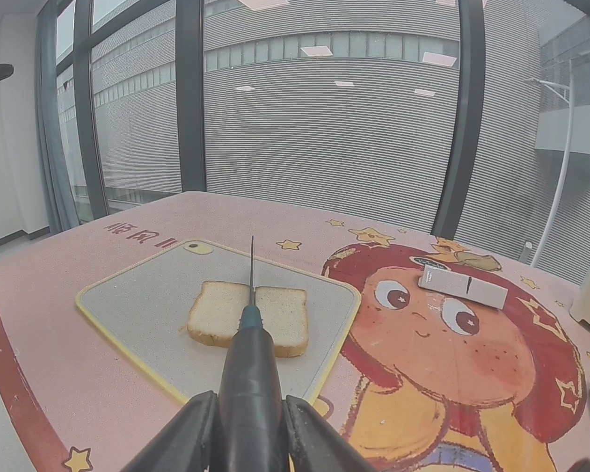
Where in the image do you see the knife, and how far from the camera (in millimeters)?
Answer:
(250, 355), 98mm
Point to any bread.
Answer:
(214, 314)
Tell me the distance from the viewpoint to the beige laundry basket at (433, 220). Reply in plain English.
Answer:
I don't see the beige laundry basket anywhere in the frame.
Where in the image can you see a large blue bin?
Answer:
This photo doesn't show any large blue bin.
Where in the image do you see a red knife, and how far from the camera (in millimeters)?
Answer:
I can't see the red knife here.
